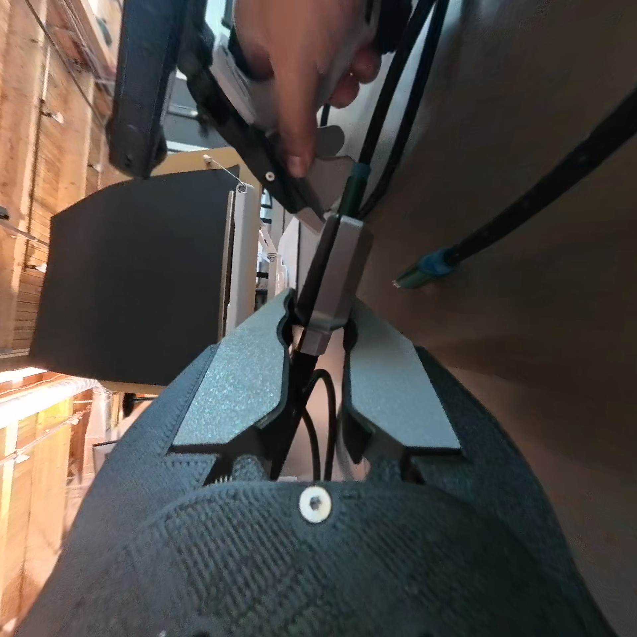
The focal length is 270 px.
Prompt: Work out whether the spot at [407, 295] or the spot at [446, 594] is the more distant one.
Response: the spot at [407, 295]

Prompt: Need the closer of the spot at [396, 373] and the spot at [451, 215] to the camera.
Response: the spot at [396, 373]

Prompt: Depth of the spot at [403, 438] from the viewer? Report lengths in mm.
Response: approx. 65 mm

Prompt: which is deeper the spot at [72, 56] or the spot at [568, 140]
Response: the spot at [72, 56]

Prompt: How far are the spot at [403, 438] and the spot at [446, 594] from each other? Report lengths in mm.
Response: approx. 28 mm

